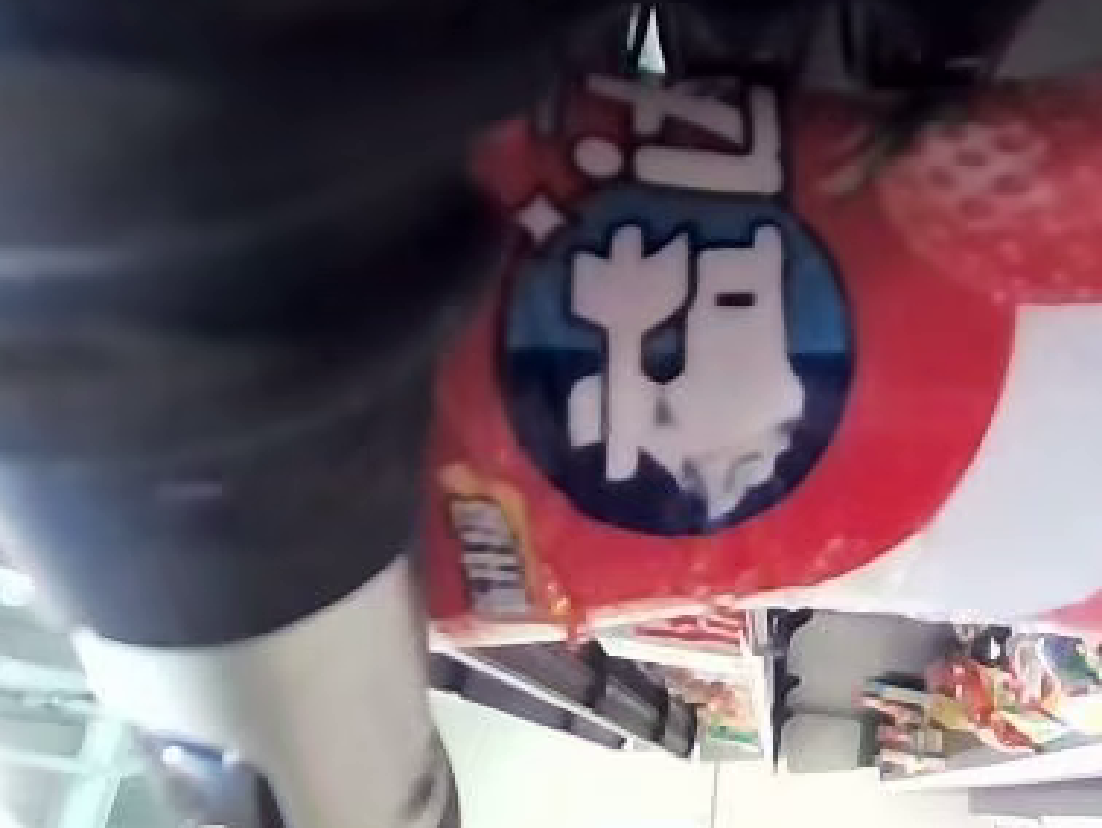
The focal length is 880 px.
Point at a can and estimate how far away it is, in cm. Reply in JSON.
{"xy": [986, 357], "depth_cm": 7.9}
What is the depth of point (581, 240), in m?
0.081
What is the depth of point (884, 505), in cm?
8.2
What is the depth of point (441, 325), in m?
0.064
